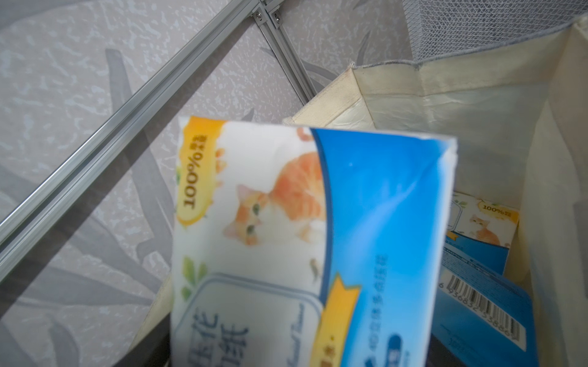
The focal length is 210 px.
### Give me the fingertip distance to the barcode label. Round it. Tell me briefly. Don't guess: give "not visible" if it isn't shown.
Approximately 14 centimetres.

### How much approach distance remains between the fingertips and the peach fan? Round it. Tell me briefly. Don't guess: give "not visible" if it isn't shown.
not visible

